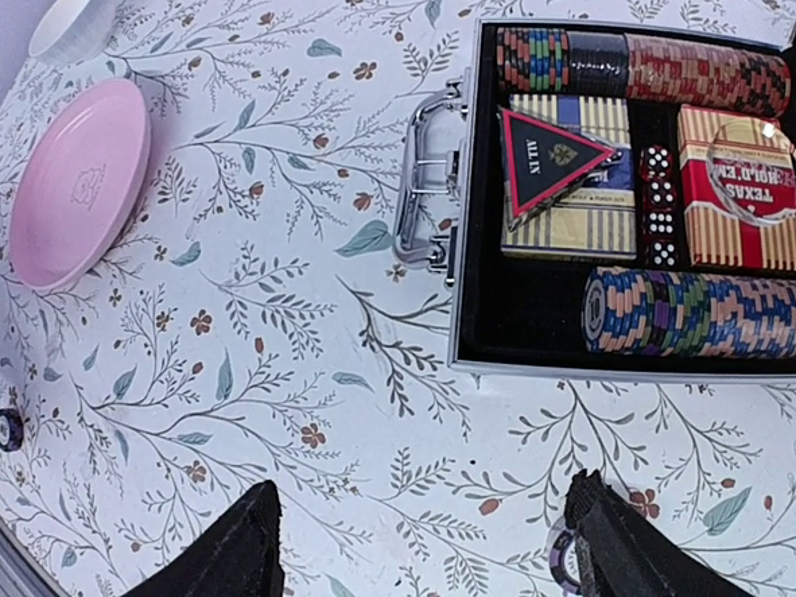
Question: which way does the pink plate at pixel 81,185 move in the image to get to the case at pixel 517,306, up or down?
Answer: Down

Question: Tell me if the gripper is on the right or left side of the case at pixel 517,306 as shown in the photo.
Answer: Left

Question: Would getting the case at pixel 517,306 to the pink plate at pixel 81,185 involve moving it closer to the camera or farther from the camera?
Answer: Farther

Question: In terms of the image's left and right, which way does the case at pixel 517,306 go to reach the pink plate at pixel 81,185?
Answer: Left

